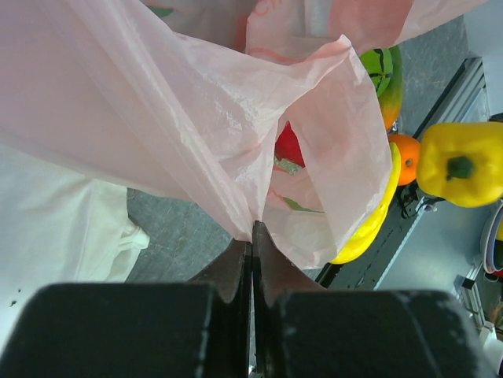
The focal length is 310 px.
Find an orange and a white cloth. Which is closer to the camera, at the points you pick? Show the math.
Orange: pixel (409, 146), depth ≈ 43.3 cm
White cloth: pixel (67, 231), depth ≈ 21.1 cm
Compare the depths: 21.1 < 43.3
Closer: white cloth
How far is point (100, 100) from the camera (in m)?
0.153
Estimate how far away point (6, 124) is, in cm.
16.3
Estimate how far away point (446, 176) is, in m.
0.271
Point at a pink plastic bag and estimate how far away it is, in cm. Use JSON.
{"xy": [119, 98], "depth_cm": 13.6}
